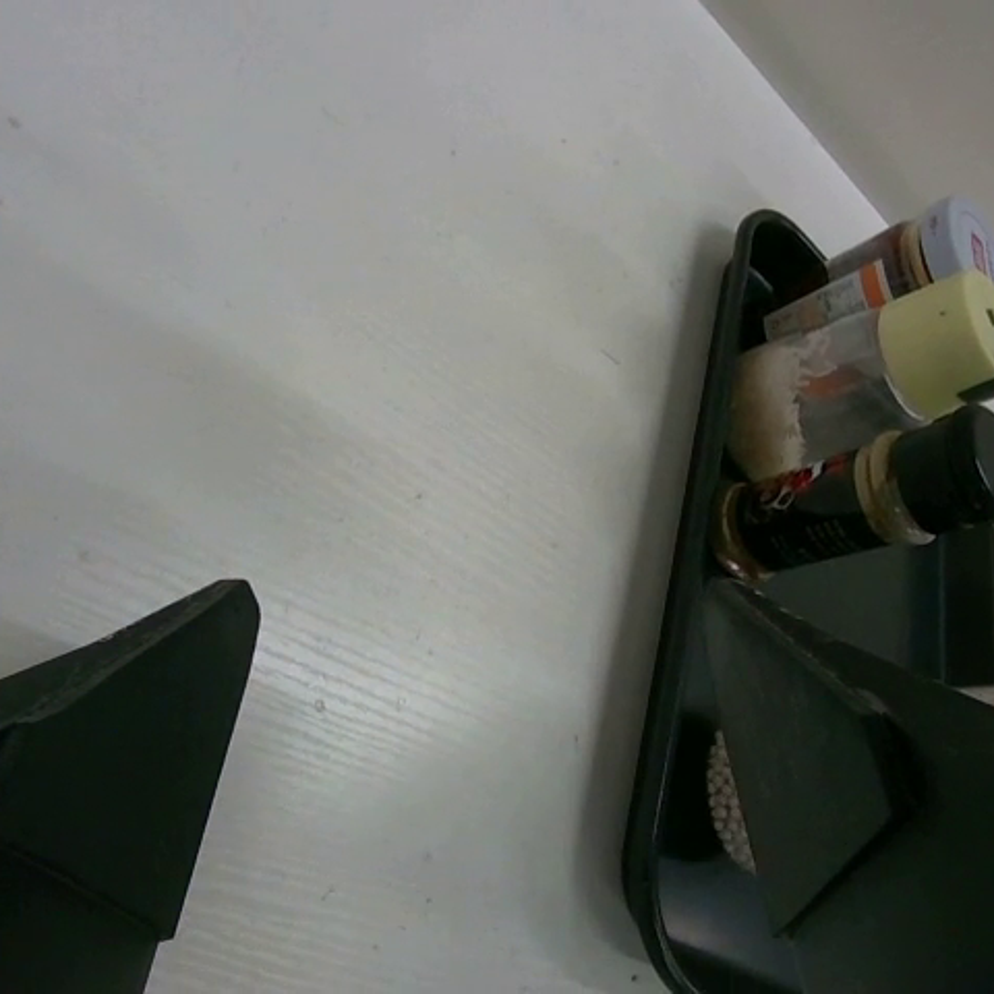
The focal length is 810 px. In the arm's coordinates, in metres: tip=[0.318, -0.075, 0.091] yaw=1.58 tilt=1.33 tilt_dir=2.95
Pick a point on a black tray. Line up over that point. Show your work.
Black tray: pixel (891, 601)
Spot straight below the gripper: (286, 662)
Offset right in the image ≈ 0.318 m
Offset up in the image ≈ 0.068 m
Image right, in the arm's axes = (cos(yaw), sin(yaw)) = (cos(1.58), sin(1.58)) = (-0.009, 1.000)
Image up, in the arm's axes = (-sin(yaw), cos(yaw)) = (-1.000, -0.009)
Move = offset right × image right + offset up × image up = 0.318 × (-0.009, 1.000) + 0.068 × (-1.000, -0.009) = (-0.071, 0.317) m
Goal = tip + move = (0.318, -0.075) + (-0.071, 0.317) = (0.247, 0.242) m
Distance to move = √((-0.071)² + 0.317²) = 0.325 m
Lined up before the move (within 0.02 m)? 0.325 ≥ 0.02, so no
